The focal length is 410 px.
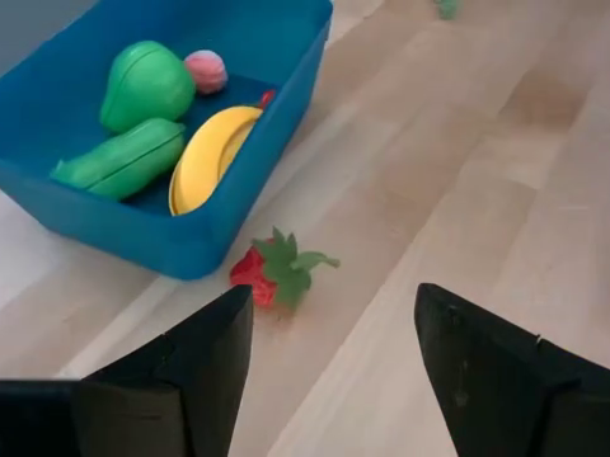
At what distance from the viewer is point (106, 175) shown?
205 millimetres

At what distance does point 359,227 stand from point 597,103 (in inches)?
9.01

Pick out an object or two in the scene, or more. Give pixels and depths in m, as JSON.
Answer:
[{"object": "tupperware", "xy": [28, 140], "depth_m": 0.205}, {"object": "strawberry", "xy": [273, 269], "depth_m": 0.182}]

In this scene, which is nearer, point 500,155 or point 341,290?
point 341,290

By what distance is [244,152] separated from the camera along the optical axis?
17.1 centimetres

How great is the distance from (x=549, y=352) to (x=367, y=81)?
27.4cm

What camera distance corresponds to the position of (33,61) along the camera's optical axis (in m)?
0.201

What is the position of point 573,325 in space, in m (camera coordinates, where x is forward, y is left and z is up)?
(0.211, -0.135, -0.049)

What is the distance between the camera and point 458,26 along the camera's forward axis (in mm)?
368

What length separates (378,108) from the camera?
0.295 m

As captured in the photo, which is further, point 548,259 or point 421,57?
point 421,57

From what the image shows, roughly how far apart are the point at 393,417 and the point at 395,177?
0.140 meters

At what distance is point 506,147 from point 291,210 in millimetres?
156

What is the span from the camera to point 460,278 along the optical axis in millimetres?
221

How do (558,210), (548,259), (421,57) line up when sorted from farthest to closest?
(421,57) → (558,210) → (548,259)

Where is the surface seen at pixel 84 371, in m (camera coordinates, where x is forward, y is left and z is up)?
(0.176, 0.098, -0.063)

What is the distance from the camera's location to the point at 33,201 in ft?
0.587

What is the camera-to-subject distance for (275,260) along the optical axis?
0.603 ft
